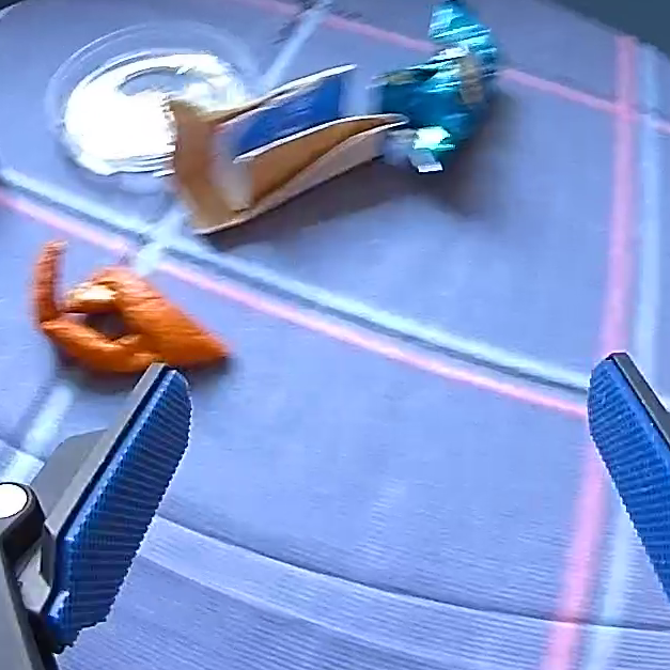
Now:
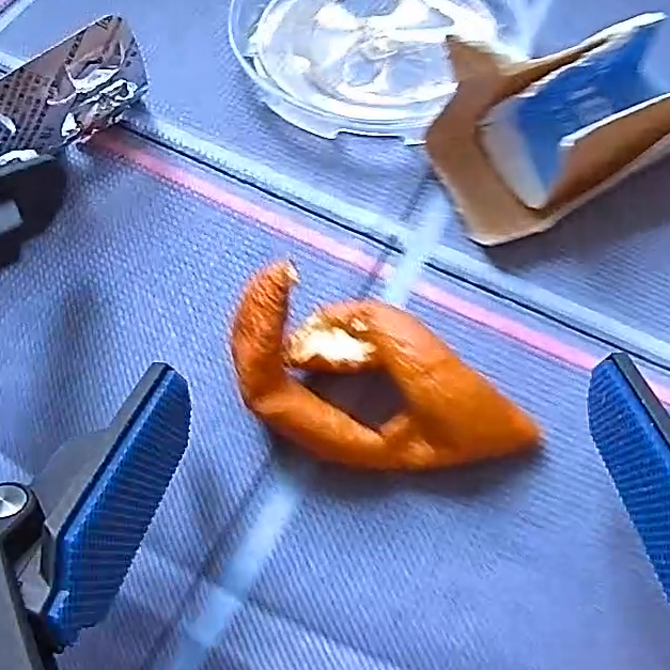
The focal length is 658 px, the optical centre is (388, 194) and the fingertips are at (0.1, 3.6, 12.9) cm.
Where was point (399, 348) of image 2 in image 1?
[127, 289]
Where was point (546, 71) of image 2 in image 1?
[235, 114]
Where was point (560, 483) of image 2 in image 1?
[243, 384]
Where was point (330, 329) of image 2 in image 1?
[93, 287]
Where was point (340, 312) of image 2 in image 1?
[98, 274]
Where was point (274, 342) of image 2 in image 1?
[48, 286]
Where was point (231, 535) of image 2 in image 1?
[30, 418]
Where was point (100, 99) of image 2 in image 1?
out of view
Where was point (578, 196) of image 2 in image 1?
[266, 198]
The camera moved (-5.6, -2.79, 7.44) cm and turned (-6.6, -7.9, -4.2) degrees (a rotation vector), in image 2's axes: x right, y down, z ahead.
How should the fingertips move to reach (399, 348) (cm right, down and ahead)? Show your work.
Same point in image 1: (127, 289)
Lens distortion: too large to triangulate
Depth ≈ 12.4 cm
Right of the camera = (x - centre x) * depth / focal length = (399 - 388) * 12.4 / 658 = 0.2 cm
Down from the camera = (y - centre y) * depth / focal length = (348 - 194) * 12.4 / 658 = 2.9 cm
Offset = (right, down, depth) - fingertips = (0.2, 2.9, 12.4) - (0.1, 3.6, 12.9) = (0.1, -0.7, -0.5) cm
If I closed now, would that point be between the fingertips? yes
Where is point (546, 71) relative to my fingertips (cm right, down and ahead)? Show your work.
Same point in image 1: (235, 114)
Lens distortion: small
Without the rotation = (235, 114) rotated by (6.6, 7.9, 4.2) degrees = (335, 30)
Disparity in x = 335 - 546 = -211 px
Pixels from centre = 335 - 388 = -53 px
Depth = (focal length * move right - pixels from centre * move ahead) / disparity = (658 * (-5.6) - (-53) * 7.44) / (-211) = (-3684.8 - (-394.32)) / (-211) = -3290.48 / (-211) = 15.6 cm
Right of the camera ≈ 3.9 cm
Down from the camera ≈ -3.0 cm
Offset = (right, down, depth) - fingertips = (3.9, -3.0, 15.6) - (0.1, 3.6, 12.9) = (3.8, -6.6, 2.7) cm
If I closed now, would that point be between the fingertips? no
